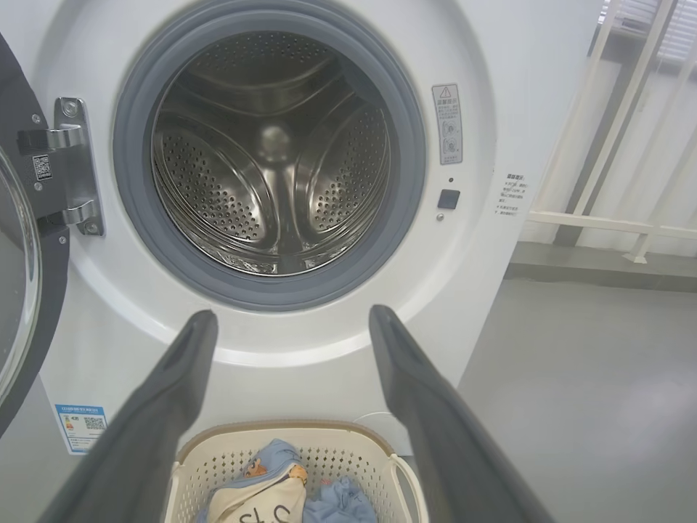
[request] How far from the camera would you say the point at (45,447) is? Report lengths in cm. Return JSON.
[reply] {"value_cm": 49.7}
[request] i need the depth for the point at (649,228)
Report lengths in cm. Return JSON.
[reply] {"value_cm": 158.0}
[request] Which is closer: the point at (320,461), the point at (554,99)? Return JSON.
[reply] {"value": "point at (554,99)"}
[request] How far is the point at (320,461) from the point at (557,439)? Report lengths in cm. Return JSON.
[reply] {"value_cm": 52.1}
